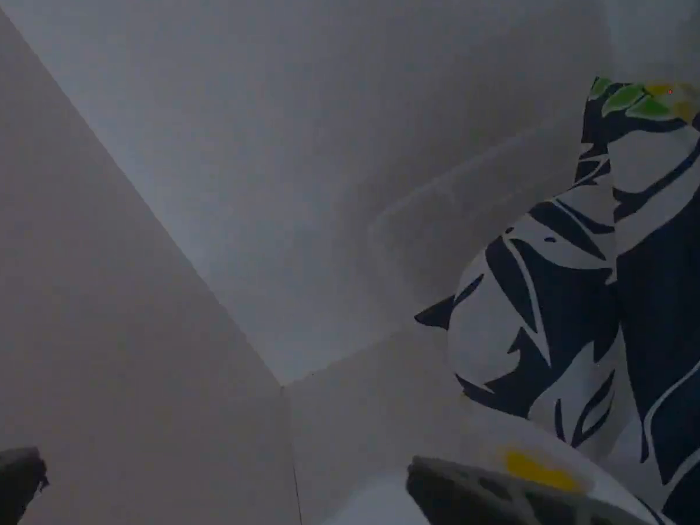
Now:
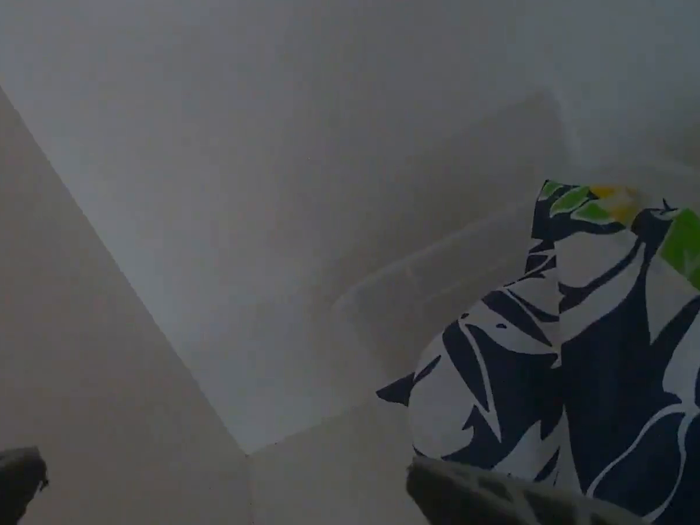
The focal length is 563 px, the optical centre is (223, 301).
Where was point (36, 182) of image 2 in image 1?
[50, 120]
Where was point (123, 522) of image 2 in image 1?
[158, 461]
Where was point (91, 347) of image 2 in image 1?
[117, 287]
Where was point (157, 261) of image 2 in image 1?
[181, 194]
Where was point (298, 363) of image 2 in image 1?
[333, 292]
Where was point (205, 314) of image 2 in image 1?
[234, 246]
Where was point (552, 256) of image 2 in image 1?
[605, 161]
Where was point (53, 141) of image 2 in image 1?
[64, 75]
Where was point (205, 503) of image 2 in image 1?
[242, 437]
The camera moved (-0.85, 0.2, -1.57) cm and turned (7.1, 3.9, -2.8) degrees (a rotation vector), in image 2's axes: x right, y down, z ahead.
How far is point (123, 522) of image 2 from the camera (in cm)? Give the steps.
In image 1: (158, 461)
Lens distortion: small
Without the rotation = (158, 461) rotated by (-7.1, -3.9, 2.8) degrees = (105, 537)
Disparity in x = 105 - 123 = -18 px
Pixels from centre = 105 - 223 = -118 px
Depth = (focal length * move right - pixels from centre * move ahead) / disparity = (563 * (-0.85) - (-118) * (-1.57)) / (-18) = (-478.55 - 185.26) / (-18) = -663.81 / (-18) = 36.9 cm
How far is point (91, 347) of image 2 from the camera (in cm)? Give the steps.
In image 1: (117, 287)
Lens distortion: small
Without the rotation = (117, 287) rotated by (-7.1, -3.9, 2.8) degrees = (75, 351)
Disparity in x = 75 - 91 = -16 px
Pixels from centre = 75 - 223 = -148 px
Depth = (focal length * move right - pixels from centre * move ahead) / disparity = (563 * (-0.85) - (-148) * (-1.57)) / (-16) = (-478.55 - 232.36) / (-16) = -710.91 / (-16) = 44.4 cm
